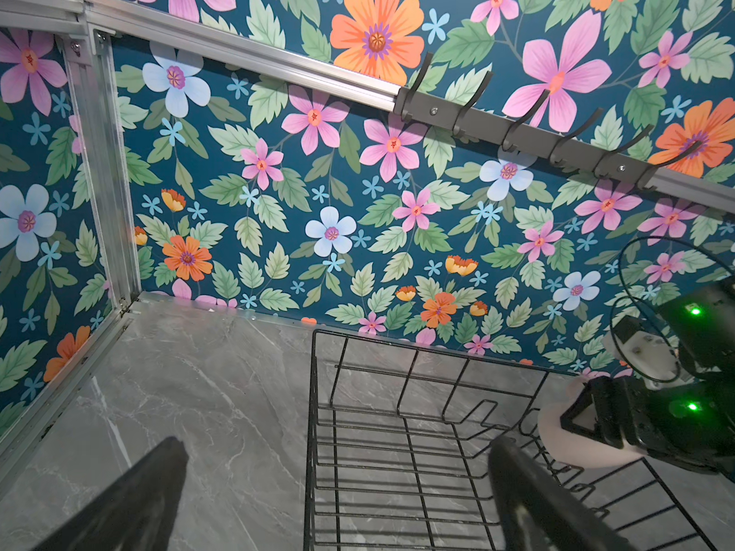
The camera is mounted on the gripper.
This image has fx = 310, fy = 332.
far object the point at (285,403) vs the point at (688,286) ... the point at (688,286)
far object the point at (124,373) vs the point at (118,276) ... the point at (118,276)
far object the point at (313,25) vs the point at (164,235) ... the point at (164,235)
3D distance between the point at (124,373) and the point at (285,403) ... 232 mm
